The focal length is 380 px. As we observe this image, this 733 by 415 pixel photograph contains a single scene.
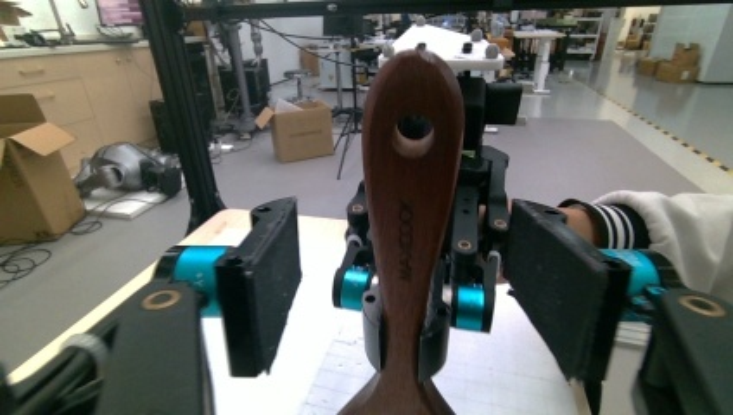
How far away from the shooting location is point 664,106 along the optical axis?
13.393 feet

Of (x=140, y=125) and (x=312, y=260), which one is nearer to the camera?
(x=312, y=260)

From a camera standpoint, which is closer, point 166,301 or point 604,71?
point 166,301

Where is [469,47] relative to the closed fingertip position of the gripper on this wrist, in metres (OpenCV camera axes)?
(0.035, -0.076, 0.048)

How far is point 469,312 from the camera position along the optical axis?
0.128m

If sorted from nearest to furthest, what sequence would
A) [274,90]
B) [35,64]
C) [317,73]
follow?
[35,64]
[274,90]
[317,73]

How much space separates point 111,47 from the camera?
107.94 inches

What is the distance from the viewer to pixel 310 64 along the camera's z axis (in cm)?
501.4

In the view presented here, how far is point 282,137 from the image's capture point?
8.924 feet

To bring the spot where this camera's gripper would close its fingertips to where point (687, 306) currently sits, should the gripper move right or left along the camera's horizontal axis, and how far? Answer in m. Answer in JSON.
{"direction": "right", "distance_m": 0.040}

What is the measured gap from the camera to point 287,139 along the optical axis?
8.969 feet

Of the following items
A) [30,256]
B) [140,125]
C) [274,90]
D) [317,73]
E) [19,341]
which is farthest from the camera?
[317,73]

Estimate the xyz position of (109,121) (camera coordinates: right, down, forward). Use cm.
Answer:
(-189.5, -62.7, 274.4)

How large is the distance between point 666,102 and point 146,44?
529.8cm

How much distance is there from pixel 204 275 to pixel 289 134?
274.7cm

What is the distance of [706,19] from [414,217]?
654.5 cm

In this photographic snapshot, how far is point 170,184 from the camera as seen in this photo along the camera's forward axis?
7.384ft

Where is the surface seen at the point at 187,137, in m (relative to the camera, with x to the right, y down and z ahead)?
(-0.633, -0.245, 1.320)

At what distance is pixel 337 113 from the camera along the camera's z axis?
376.3 centimetres

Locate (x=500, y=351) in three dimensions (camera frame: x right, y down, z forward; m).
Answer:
(0.142, 0.154, 0.397)

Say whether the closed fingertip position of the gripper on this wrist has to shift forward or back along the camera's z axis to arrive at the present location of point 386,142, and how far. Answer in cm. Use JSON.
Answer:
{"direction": "back", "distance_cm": 2.4}

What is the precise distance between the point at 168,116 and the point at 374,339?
1.413m

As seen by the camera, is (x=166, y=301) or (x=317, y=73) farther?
(x=317, y=73)

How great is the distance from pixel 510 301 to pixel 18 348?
1.596m

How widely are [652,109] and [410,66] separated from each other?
5010mm

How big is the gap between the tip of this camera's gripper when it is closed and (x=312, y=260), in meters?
0.460

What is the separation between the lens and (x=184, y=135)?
1.318 metres
